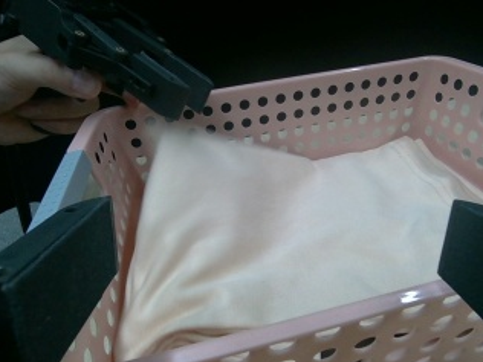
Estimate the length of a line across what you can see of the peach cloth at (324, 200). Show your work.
Actual span ≈ 25.0 cm
Edges: (136, 249), (449, 168)
Apparent span = √((449 − 136)² + (249 − 168)²) = 323 px
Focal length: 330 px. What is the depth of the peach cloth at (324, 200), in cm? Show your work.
Distance from the camera = focal length × actual span ÷ apparent span = 330 × 25.0 ÷ 323 = 25.5 cm
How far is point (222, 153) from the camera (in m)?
0.27
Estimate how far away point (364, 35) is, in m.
0.76
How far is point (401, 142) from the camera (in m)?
0.30
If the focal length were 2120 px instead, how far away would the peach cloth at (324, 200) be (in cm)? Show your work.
Distance from the camera = focal length × actual span ÷ apparent span = 2120 × 25.0 ÷ 323 = 164.1 cm
